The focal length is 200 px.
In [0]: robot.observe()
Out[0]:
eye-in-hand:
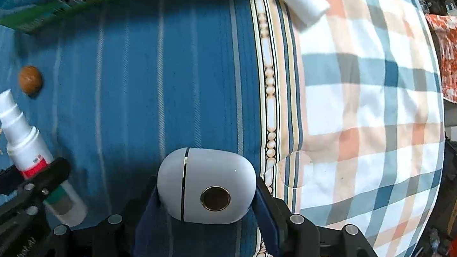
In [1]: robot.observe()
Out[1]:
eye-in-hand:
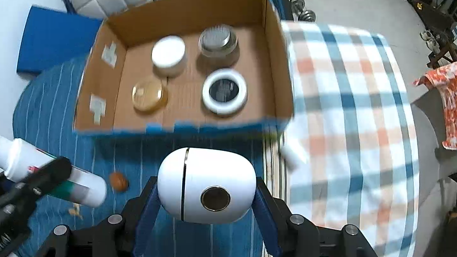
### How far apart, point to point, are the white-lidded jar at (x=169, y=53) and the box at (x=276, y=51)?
192 millimetres

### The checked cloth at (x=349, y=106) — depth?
273 millimetres

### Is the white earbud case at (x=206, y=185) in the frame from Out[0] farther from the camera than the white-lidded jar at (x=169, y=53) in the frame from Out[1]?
no

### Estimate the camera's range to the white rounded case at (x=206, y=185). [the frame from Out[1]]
98 millimetres

